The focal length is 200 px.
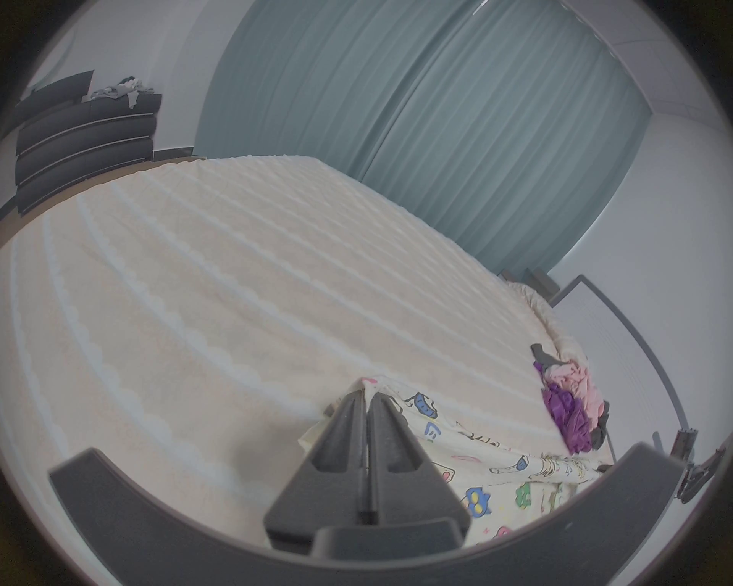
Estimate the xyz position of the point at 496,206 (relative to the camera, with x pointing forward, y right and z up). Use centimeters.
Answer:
(115.5, 91.2, 60.4)

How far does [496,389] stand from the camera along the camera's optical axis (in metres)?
0.295

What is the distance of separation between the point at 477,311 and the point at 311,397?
0.499 meters

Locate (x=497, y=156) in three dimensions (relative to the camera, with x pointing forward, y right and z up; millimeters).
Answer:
(975, 857, 892)

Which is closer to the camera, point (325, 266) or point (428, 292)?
point (325, 266)

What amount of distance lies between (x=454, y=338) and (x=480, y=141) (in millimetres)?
1335

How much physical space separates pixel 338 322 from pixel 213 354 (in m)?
0.139

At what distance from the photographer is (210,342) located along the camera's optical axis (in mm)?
143

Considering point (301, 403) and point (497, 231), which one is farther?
point (497, 231)

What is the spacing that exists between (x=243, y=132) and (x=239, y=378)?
1.819m

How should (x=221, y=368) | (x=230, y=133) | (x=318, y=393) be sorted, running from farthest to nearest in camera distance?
1. (x=230, y=133)
2. (x=318, y=393)
3. (x=221, y=368)

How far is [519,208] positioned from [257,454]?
1.704 meters

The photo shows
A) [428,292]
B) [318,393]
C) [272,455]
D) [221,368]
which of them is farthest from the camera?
[428,292]

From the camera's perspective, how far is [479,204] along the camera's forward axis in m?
1.176

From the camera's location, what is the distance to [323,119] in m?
1.026

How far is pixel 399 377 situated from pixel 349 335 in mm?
78

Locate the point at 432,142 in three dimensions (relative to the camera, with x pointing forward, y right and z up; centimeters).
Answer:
(102.5, 42.2, 94.8)

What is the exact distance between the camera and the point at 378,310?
11.55 inches

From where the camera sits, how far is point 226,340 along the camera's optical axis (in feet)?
0.503

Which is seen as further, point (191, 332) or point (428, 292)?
point (428, 292)

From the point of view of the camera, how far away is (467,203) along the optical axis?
1.191m

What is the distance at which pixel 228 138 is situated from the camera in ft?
3.693

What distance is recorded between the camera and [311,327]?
213 mm
